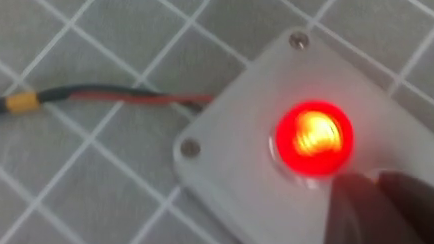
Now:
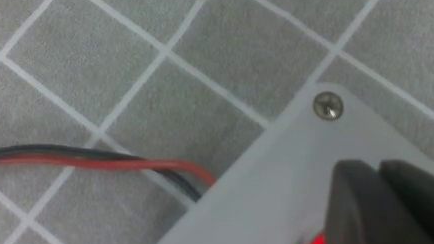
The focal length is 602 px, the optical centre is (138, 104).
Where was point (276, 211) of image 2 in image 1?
[264, 105]
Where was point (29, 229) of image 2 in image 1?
[90, 146]
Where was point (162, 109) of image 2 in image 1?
[187, 62]
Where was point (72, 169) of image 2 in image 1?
[122, 103]
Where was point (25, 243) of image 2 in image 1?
[88, 155]
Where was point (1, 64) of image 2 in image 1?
[71, 29]
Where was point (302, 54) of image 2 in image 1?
[289, 25]
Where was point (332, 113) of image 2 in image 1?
[301, 45]
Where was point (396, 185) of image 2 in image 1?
on the gripper
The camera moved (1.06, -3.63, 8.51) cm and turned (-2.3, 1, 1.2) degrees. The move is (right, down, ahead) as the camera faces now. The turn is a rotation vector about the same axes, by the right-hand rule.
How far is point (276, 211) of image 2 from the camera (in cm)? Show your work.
In image 1: (264, 105)
Lens distortion: small
With the camera's turn undone = (264, 105) rotated by (2.3, -1, -1.2) degrees = (253, 78)
Shift in y = 78 − 211 = -133 px
Pixels from centre = 78 − 104 = -26 px
Depth = (focal length × move down − pixels from centre × move ahead) / shift = (602 × (-3.63) − (-26) × 8.51) / (-133) = (-2185.26 − (-221.26)) / (-133) = -1964 / (-133) = 14.8 cm
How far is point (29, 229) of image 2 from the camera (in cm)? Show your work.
In image 1: (90, 146)
Lens distortion: small
With the camera's turn undone = (90, 146) rotated by (2.3, -1, -1.2) degrees = (80, 123)
Shift in y = 123 − 229 = -106 px
Pixels from centre = 123 − 104 = 19 px
Depth = (focal length × move down − pixels from centre × move ahead) / shift = (602 × (-3.63) − 19 × 8.51) / (-106) = (-2185.26 − 161.69) / (-106) = -2346.95 / (-106) = 22.1 cm
